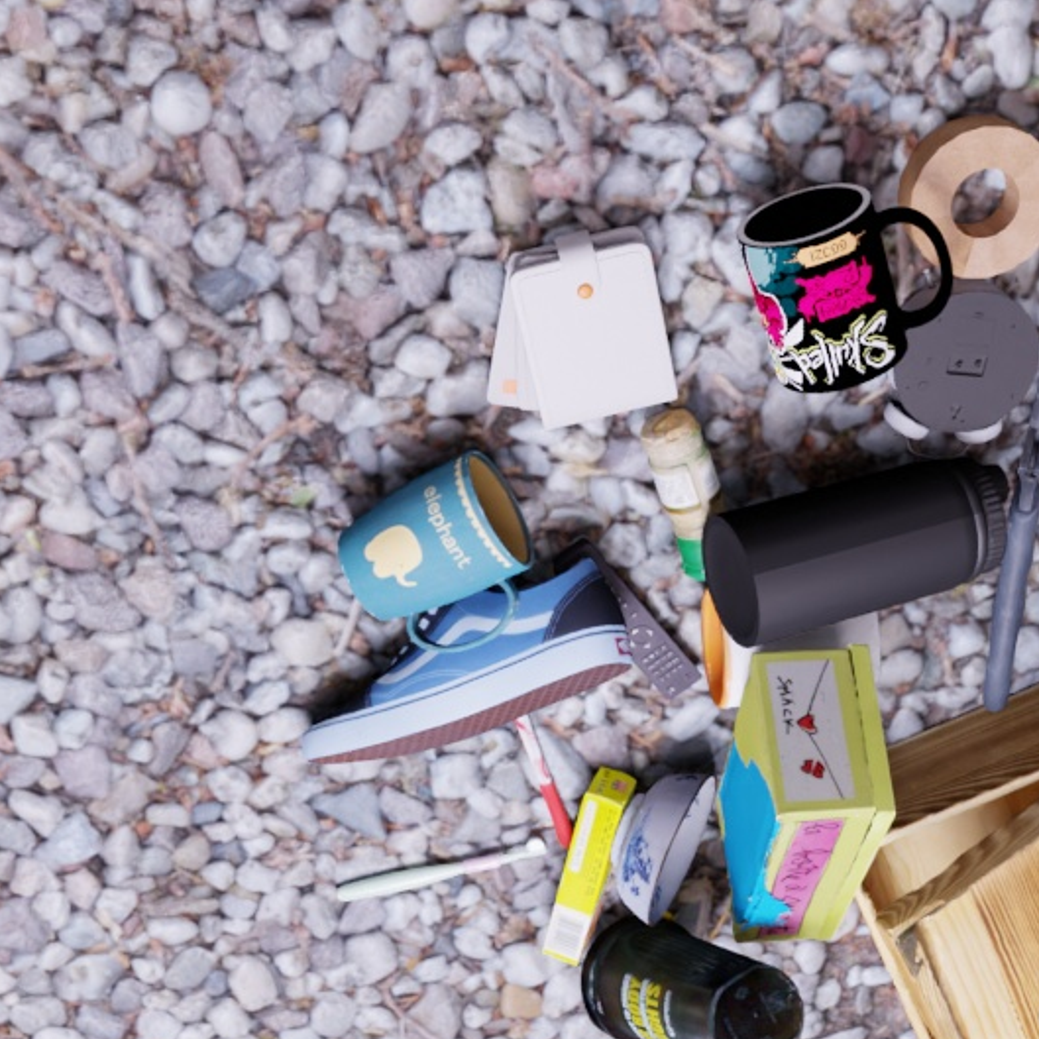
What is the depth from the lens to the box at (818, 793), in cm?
118.3
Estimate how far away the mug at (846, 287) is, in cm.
107.7
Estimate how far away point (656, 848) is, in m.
1.246
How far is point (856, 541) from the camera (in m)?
1.106
